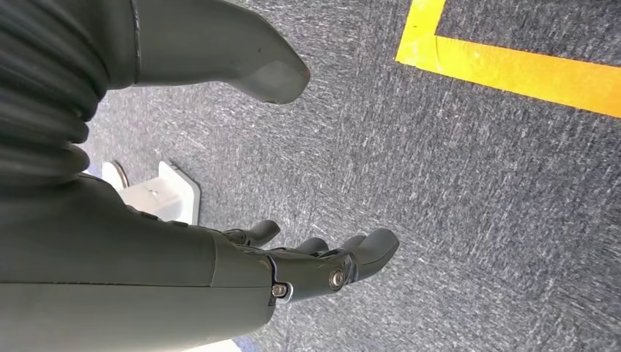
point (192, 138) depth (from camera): 45.8 inches.
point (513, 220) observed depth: 22.3 inches.
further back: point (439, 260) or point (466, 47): Point (439, 260).
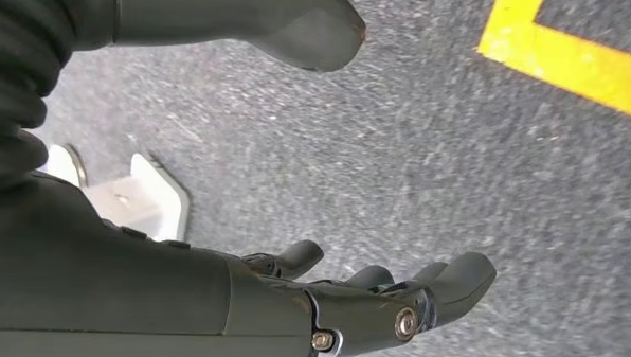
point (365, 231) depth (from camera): 33.2 inches.
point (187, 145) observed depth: 48.1 inches.
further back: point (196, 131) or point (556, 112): Point (196, 131).
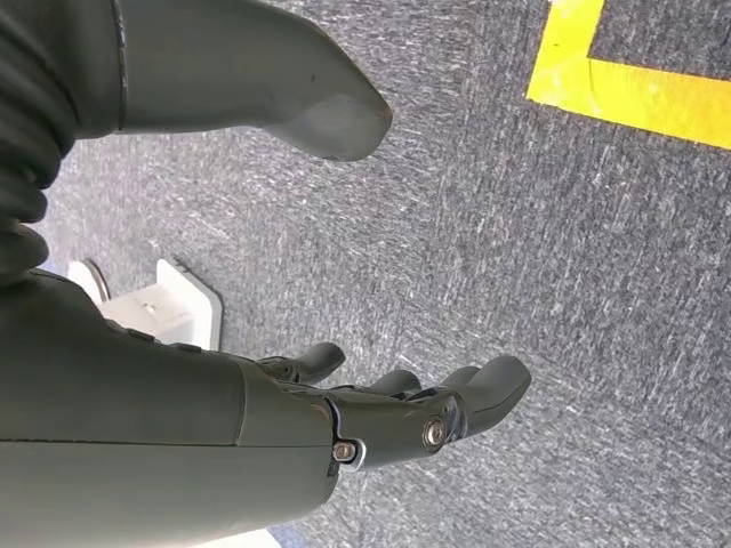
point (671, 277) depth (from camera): 21.9 inches.
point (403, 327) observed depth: 33.4 inches.
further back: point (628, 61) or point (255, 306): Point (255, 306).
